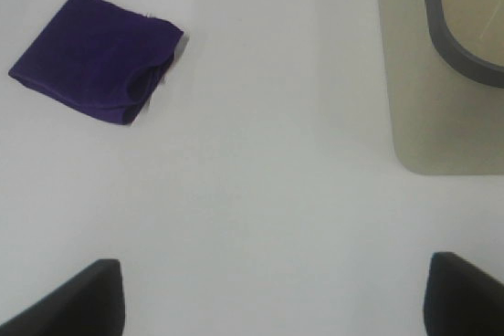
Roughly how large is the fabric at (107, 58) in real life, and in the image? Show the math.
Real size ≈ 16.0 cm
Edges: (44, 29), (158, 82)
Apparent size = √((158 - 44)² + (82 - 29)²) = 126 px
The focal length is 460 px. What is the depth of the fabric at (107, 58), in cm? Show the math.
Depth = focal length × real size / apparent size = 460 × 16.0 / 126 = 58.4 cm
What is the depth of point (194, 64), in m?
0.552
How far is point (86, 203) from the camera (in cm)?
48.9
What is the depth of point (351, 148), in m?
0.505
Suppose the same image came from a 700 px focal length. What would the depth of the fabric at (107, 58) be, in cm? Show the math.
Depth = focal length × real size / apparent size = 700 × 16.0 / 126 = 88.9 cm
